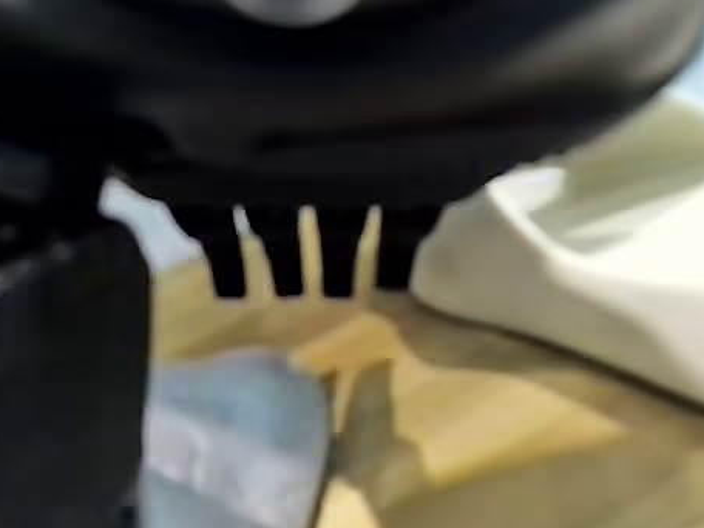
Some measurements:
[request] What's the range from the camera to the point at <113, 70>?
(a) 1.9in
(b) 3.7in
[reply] a
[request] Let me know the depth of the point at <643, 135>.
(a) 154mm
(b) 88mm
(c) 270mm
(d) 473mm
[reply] a
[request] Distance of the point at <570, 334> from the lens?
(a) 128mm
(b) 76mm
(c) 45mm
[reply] a
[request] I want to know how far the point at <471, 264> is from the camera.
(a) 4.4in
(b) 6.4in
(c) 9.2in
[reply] b
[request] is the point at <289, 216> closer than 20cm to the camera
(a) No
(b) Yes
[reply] b
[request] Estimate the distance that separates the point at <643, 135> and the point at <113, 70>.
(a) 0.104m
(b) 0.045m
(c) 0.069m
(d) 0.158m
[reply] d
